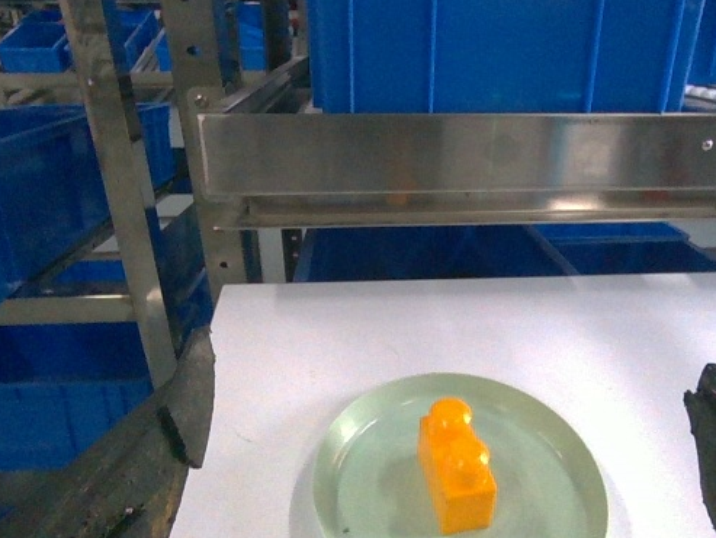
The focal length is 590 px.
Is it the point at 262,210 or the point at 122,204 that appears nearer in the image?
the point at 262,210

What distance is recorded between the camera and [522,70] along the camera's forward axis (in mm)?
471

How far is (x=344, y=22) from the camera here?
18.02 inches

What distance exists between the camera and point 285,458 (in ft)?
1.30

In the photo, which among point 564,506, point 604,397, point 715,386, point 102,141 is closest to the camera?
point 715,386

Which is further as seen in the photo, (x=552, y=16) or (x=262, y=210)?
(x=262, y=210)

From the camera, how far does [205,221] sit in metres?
0.65

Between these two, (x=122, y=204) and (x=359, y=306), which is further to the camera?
(x=122, y=204)

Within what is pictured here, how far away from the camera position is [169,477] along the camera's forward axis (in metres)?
0.09

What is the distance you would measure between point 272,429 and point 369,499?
9.3 cm

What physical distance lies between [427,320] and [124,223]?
1.176 ft

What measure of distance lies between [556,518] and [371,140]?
31.6 cm

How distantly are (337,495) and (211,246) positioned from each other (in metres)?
0.41

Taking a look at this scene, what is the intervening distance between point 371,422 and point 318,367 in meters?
0.08

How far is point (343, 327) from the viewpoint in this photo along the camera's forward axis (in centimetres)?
51.9

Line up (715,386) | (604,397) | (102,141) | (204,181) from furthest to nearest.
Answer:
(102,141) > (204,181) > (604,397) > (715,386)

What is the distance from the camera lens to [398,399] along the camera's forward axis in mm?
429

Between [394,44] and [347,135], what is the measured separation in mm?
82

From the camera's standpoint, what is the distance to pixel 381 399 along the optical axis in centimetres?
42.4

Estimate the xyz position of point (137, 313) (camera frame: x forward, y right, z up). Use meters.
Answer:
(0.713, -0.264, -0.053)

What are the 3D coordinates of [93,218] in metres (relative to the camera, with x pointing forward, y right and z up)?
(0.890, -0.393, 0.076)

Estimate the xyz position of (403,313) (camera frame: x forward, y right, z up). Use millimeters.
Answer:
(535, 41, -40)

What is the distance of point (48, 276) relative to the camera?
2.458ft
